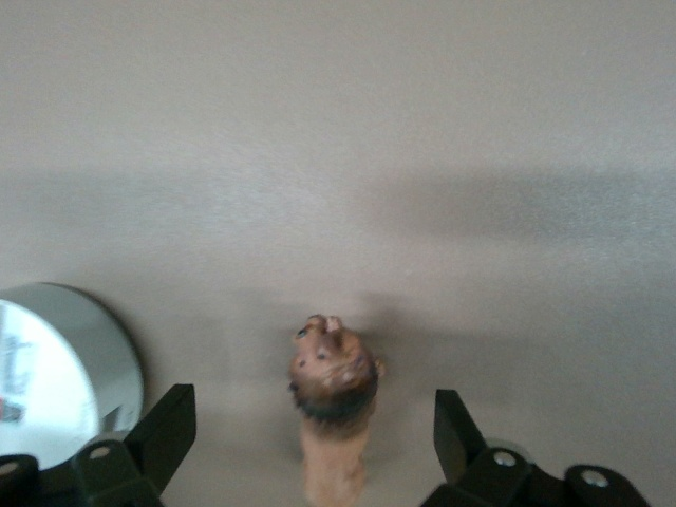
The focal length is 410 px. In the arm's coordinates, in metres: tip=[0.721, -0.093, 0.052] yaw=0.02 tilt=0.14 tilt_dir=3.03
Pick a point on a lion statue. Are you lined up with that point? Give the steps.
Lion statue: pixel (334, 407)
Where the gripper would land: (315, 412)
Offset right in the picture ≈ 0.011 m
Offset up in the picture ≈ 0.011 m
Picture right, in the arm's axes = (cos(yaw), sin(yaw)) = (cos(0.02), sin(0.02)) = (1.000, 0.020)
Picture up, in the arm's axes = (-sin(yaw), cos(yaw)) = (-0.020, 1.000)
Move = offset right · picture right + offset up · picture up = 0.011 · (1.000, 0.020) + 0.011 · (-0.020, 1.000) = (0.011, 0.011) m
Goal = tip + move = (0.721, -0.093) + (0.011, 0.011) = (0.732, -0.082) m
Distance to move = √(0.011² + 0.011²) = 0.016 m
Lined up (within 0.02 m)? 0.016 < 0.02, so yes
